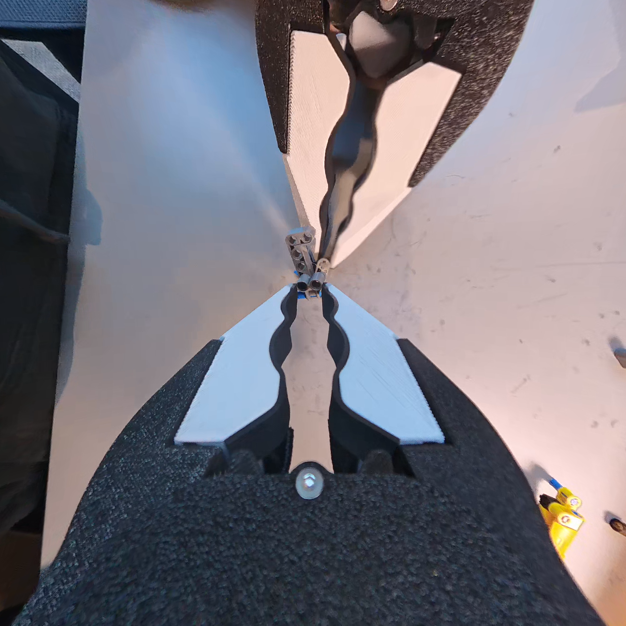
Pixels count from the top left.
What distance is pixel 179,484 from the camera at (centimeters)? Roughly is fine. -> 5cm
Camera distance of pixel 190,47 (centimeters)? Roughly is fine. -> 17cm
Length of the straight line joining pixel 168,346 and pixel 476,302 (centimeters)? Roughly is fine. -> 21cm
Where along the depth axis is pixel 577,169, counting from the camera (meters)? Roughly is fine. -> 0.17m
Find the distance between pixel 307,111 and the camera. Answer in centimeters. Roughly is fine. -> 11cm
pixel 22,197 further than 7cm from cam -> Yes
